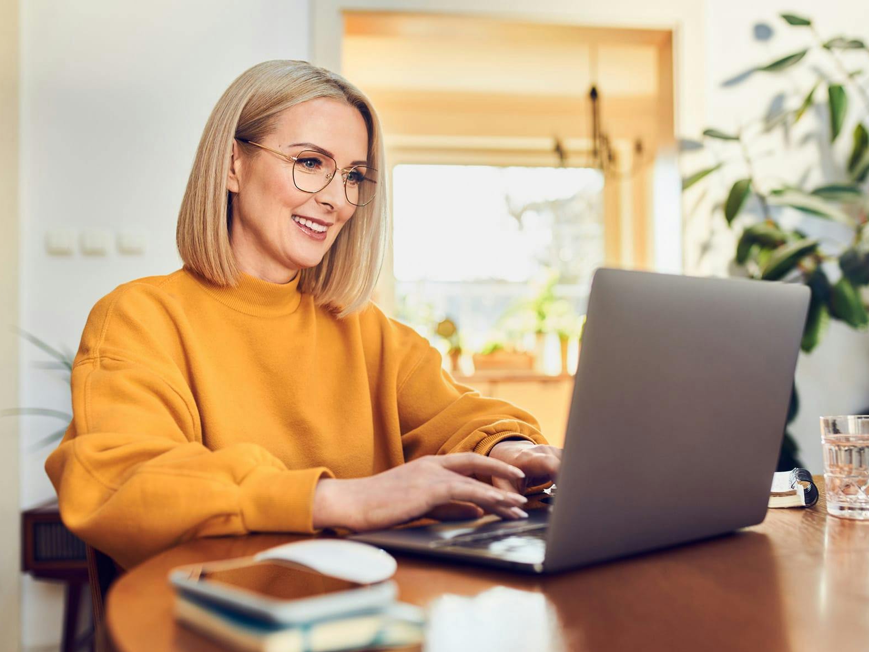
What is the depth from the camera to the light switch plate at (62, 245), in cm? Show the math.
Edges: (44, 243), (77, 243)
Physical size parallel to the image plane: about 10.7 cm
Apparent size = 77 - 44 = 33 px
Focal length: about 870 px
Depth = focal length * physical size / apparent size = 870 * 10.7 / 33 = 282.1 cm
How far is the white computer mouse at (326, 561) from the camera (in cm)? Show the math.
Edges: (271, 548), (393, 576)
Physical size parallel to the image plane: about 8.1 cm
Apparent size = sqrt((393 - 271)^2 + (576 - 548)^2) = 125 px
Depth = focal length * physical size / apparent size = 870 * 8.1 / 125 = 56.4 cm
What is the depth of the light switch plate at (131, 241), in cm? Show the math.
Edges: (116, 243), (146, 243)
Physical size parallel to the image plane: about 10.3 cm
Apparent size = 146 - 116 = 30 px
Depth = focal length * physical size / apparent size = 870 * 10.3 / 30 = 298.7 cm
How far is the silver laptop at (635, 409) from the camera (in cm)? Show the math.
Edges: (358, 538), (807, 289)
Physical size parallel to the image plane: about 44.4 cm
Apparent size = sqrt((807 - 358)^2 + (538 - 289)^2) = 513 px
Depth = focal length * physical size / apparent size = 870 * 44.4 / 513 = 75.3 cm
